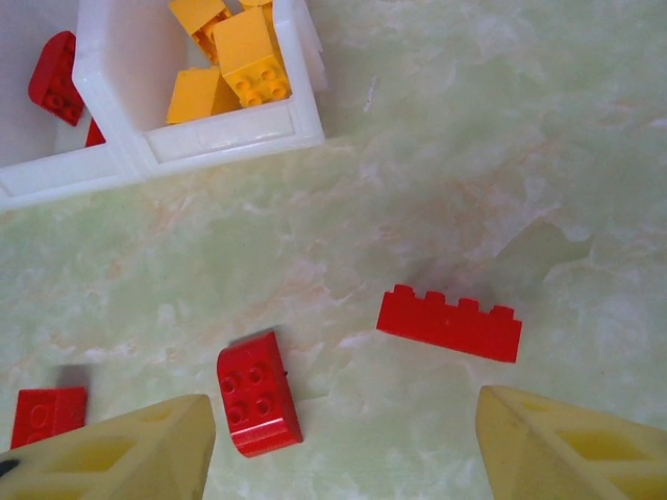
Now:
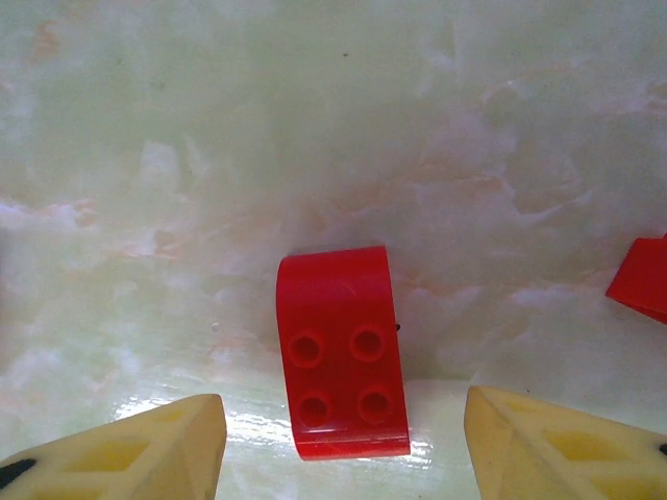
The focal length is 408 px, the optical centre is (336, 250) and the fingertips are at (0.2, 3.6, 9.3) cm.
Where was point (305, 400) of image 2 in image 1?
[230, 412]
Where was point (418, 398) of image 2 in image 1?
[303, 411]
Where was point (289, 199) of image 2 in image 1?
[226, 318]
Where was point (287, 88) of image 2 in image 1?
[220, 265]
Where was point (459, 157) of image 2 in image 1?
[301, 280]
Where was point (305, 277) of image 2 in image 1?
[230, 352]
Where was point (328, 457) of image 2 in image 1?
[257, 453]
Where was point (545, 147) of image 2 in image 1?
[339, 265]
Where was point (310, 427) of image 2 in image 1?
[234, 427]
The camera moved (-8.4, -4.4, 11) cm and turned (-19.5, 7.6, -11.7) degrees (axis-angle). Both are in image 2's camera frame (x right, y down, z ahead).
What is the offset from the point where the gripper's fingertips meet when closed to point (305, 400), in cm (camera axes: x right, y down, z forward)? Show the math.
Same point in image 1: (230, 412)
Lens distortion: small
Corrected for the turn = (230, 412) rotated by (19.5, -7.6, 11.7) degrees = (162, 241)
Parallax in y = 241 - 400 = -159 px
Pixels from centre = 241 - 250 = -9 px
Depth = (focal length × move down - pixels from centre × move ahead) / parallax = (408 × (-4.4) - (-9) × 11) / (-159) = (-1795.2 - (-99)) / (-159) = -1696.2 / (-159) = 10.7 cm
Right of the camera = (x - centre x) × depth / focal length = (305 - 336) × 10.7 / 408 = -0.8 cm
Down from the camera = (y - centre y) × depth / focal length = (400 - 250) × 10.7 / 408 = 3.9 cm
From the fingertips = (right, down, depth) - fingertips = (-0.8, 3.9, 10.7) - (0.2, 3.6, 9.3) = (-1.0, 0.3, 1.4) cm
Between the fingers? maybe
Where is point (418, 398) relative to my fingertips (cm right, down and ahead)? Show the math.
Same point in image 1: (303, 411)
Lens distortion: small
Corrected for the turn = (303, 411) rotated by (19.5, -7.6, 11.7) degrees = (235, 252)
Parallax in x = 235 - 418 = -183 px
Pixels from centre = 235 - 336 = -101 px
Depth = (focal length × move right - pixels from centre × move ahead) / parallax = (408 × (-8.4) - (-101) × 11) / (-183) = (-3427.2 - (-1111)) / (-183) = -2316.2 / (-183) = 12.7 cm
Right of the camera = (x - centre x) × depth / focal length = (418 - 336) × 12.7 / 408 = 2.6 cm
Down from the camera = (y - centre y) × depth / focal length = (398 - 250) × 12.7 / 408 = 4.6 cm
From the fingertips = (right, down, depth) - fingertips = (2.6, 4.6, 12.7) - (0.2, 3.6, 9.3) = (2.4, 1.0, 3.4) cm
Between the fingers? no
